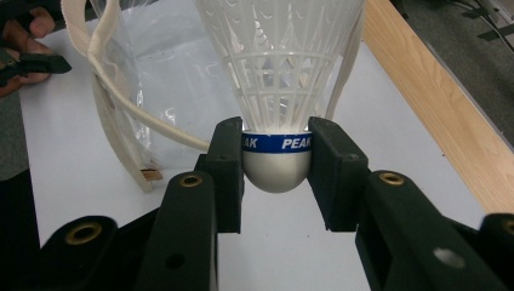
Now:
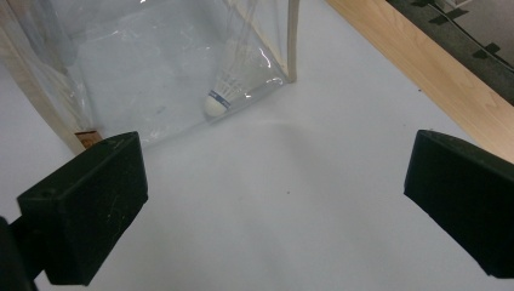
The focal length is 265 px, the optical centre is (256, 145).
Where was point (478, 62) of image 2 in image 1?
out of view
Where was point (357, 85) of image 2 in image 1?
[384, 142]
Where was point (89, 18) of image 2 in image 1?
[149, 42]
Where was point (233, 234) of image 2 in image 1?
[257, 266]
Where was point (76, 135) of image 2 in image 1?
[142, 171]
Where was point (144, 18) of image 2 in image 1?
[198, 48]
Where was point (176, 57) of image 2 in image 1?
[223, 92]
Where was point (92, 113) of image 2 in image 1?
[148, 138]
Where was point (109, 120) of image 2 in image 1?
[162, 147]
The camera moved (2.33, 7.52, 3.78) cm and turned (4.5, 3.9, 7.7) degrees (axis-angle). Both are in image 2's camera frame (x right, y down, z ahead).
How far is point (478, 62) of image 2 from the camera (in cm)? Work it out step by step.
Match in image 1: out of view, so can't triangulate
Estimated depth ≈ 118.7 cm
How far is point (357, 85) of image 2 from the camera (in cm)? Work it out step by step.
Match in image 1: (384, 142)
Lens distortion: small
With the camera's turn undone = (384, 142) rotated by (-4.5, -3.9, -7.7) degrees = (362, 147)
Parallax in y = 147 − 85 = 62 px
Pixels from centre = 147 − 145 = 2 px
Depth = (focal length × move down − pixels from centre × move ahead) / parallax = (265 × 7.52 − 2 × 3.78) / 62 = (1992.8 − 7.56) / 62 = 1985.24 / 62 = 32.0 cm
